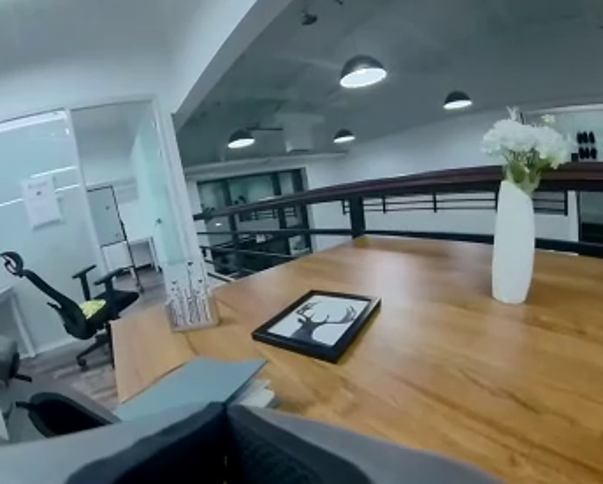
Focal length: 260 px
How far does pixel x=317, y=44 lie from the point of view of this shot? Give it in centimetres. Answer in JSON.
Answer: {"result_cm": 364.4}
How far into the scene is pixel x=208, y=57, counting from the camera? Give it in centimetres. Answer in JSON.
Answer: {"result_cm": 187.0}
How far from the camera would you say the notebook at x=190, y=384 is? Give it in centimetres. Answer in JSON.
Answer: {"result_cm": 29.2}
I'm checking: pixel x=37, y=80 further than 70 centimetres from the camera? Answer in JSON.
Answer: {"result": true}
